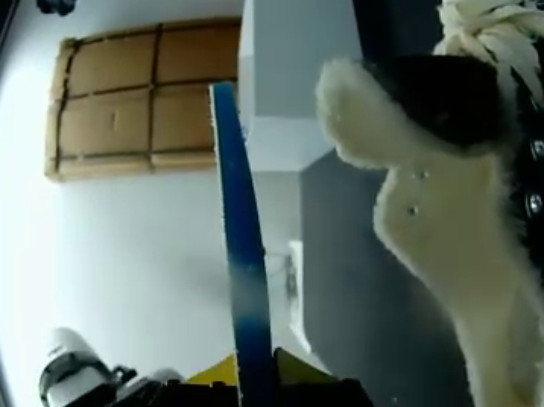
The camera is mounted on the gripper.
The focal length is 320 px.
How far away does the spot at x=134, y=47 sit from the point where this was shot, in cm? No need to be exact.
Somewhere near 143 cm.
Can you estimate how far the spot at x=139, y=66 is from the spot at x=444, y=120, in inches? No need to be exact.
Looks like 66 in.
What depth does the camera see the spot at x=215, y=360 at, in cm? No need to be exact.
That's 152 cm.
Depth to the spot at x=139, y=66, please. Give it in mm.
Depth: 1420 mm.
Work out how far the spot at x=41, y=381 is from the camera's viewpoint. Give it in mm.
About 244 mm from the camera.
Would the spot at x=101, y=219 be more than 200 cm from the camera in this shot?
no
